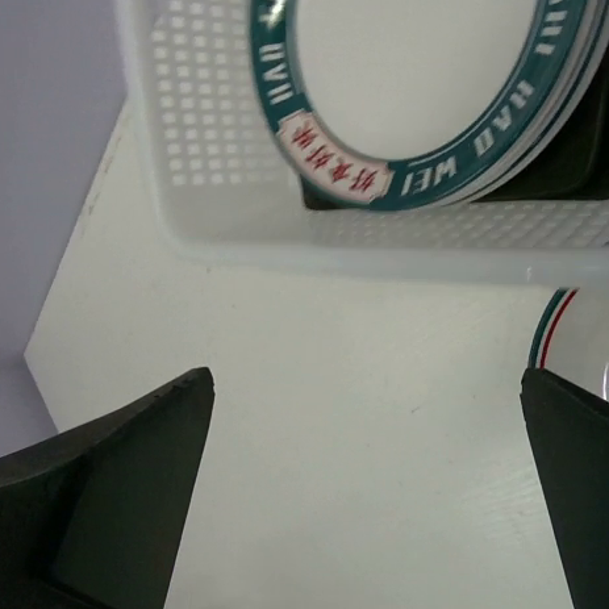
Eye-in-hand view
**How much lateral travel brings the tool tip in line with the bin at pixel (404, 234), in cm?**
right 2.0 cm

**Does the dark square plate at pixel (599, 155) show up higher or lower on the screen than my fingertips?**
higher

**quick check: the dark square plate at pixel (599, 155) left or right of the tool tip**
right

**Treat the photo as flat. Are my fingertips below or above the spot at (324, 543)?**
above

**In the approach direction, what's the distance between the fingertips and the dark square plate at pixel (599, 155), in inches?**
4.9 in

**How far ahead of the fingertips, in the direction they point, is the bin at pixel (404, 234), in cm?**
11.4 cm

